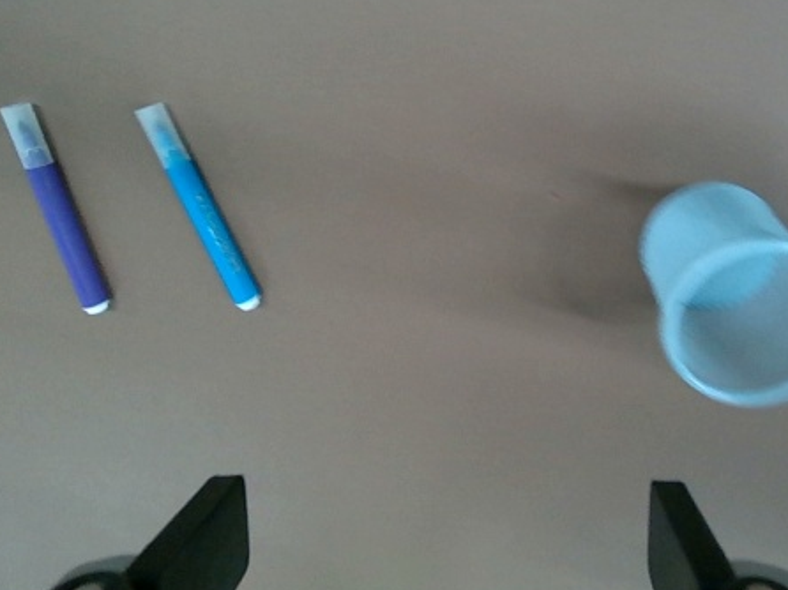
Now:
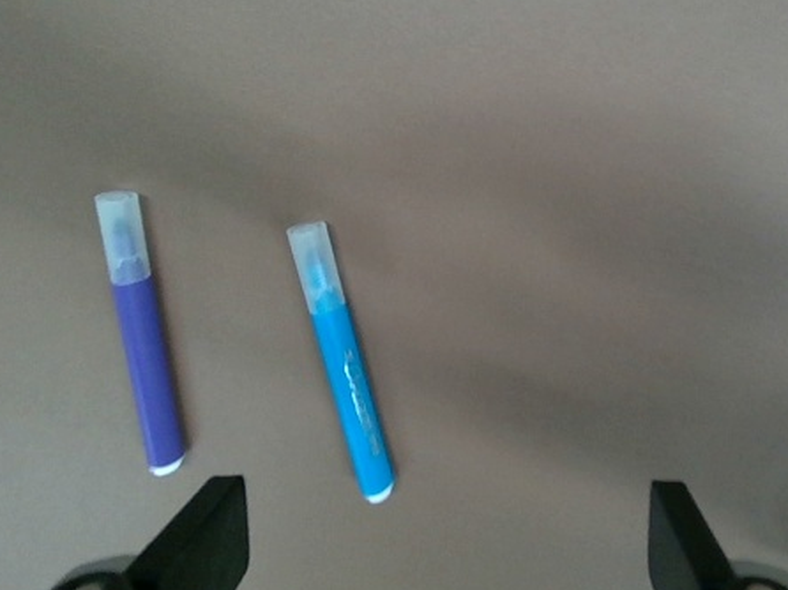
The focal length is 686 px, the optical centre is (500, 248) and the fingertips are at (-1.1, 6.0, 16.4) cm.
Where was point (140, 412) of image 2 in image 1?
[67, 268]
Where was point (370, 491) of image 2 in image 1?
[240, 300]
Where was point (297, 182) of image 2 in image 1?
[138, 76]
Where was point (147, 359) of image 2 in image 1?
[64, 225]
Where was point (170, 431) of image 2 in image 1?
[94, 279]
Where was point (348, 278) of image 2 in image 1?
[187, 138]
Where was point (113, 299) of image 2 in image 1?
[28, 181]
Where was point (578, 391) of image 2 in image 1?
[371, 197]
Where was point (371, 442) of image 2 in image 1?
[232, 261]
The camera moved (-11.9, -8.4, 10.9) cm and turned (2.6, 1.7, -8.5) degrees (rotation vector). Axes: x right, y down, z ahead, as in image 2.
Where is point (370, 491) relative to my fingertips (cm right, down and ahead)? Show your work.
Same point in image 1: (240, 300)
Lens distortion: small
With the camera's turn undone = (240, 300) rotated by (-2.6, -1.7, 8.5) degrees = (208, 291)
Parallax in y = 291 − 491 = -200 px
Pixels from centre = 291 − 248 = 43 px
Depth = (focal length × move down − pixels from centre × move ahead) / parallax = (686 × (-8.4) − 43 × 10.9) / (-200) = (-5762.4 − 468.7) / (-200) = -6231.1 / (-200) = 31.2 cm
Right of the camera = (x − centre x) × depth / focal length = (370 − 500) × 31.2 / 686 = -5.9 cm
Down from the camera = (y − centre y) × depth / focal length = (491 − 248) × 31.2 / 686 = 11.1 cm
From the fingertips = (right, down, depth) − fingertips = (-5.9, 11.1, 31.2) − (-1.1, 6.0, 16.4) = (-4.8, 5.1, 14.8) cm
Between the fingers? no
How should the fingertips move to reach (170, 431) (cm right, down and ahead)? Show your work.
Same point in image 1: (94, 279)
Lens distortion: small
With the camera's turn undone = (94, 279) rotated by (-2.6, -1.7, 8.5) degrees = (63, 248)
Parallax in y = 248 − 431 = -183 px
Pixels from centre = 248 − 248 = 0 px
Depth = (focal length × move down − pixels from centre × move ahead) / parallax = (686 × (-8.4) − 0 × 10.9) / (-183) = (-5762.4 − 0) / (-183) = -5762.4 / (-183) = 31.5 cm
Right of the camera ≈ -15.3 cm
Down from the camera ≈ 8.5 cm
From the fingertips = (right, down, depth) − fingertips = (-15.3, 8.5, 31.5) − (-1.1, 6.0, 16.4) = (-14.2, 2.5, 15.1) cm
Between the fingers? no
